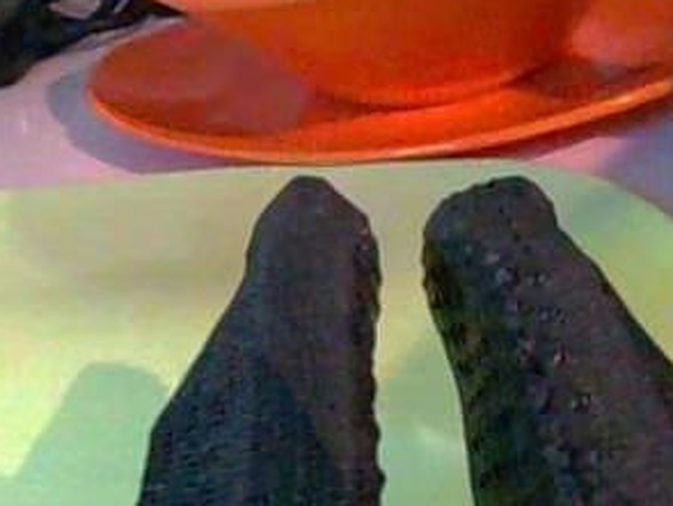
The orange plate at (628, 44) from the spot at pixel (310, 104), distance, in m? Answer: They're about 0.100 m apart.
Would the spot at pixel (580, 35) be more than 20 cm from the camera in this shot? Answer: yes
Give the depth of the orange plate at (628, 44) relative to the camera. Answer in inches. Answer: 10.6 in.
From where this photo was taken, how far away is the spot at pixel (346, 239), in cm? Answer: Maybe 9.0 cm.
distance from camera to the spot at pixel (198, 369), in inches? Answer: Somewhere near 2.9 in.
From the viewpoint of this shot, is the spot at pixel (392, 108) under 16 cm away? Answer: no
